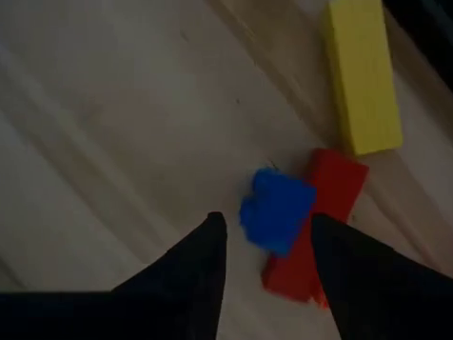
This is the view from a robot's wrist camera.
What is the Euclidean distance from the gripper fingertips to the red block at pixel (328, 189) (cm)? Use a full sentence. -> The Euclidean distance from the gripper fingertips to the red block at pixel (328, 189) is 5.2 centimetres.
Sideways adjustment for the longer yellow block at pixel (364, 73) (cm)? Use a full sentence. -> Seen from the wrist camera, the longer yellow block at pixel (364, 73) is offset from the fingertips by 4.6 centimetres right.
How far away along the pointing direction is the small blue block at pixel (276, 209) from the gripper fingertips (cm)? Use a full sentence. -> Ignoring sideways offset, the small blue block at pixel (276, 209) is ahead of the fingertips along the approach axis by 3.0 centimetres.
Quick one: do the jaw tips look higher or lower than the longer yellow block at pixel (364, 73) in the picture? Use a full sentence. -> The jaw tips are lower in the picture.
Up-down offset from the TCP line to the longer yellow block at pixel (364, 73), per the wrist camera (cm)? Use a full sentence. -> The gripper's vertical error to the longer yellow block at pixel (364, 73), expressed in its own frame, is 4.9 centimetres up.
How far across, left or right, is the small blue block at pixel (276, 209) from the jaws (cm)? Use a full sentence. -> The left/right gap between the gripper fingers and the small blue block at pixel (276, 209) measures 0.5 centimetres right.
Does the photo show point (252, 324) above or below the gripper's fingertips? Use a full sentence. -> In the photo, point (252, 324) is below the gripper's fingertips.
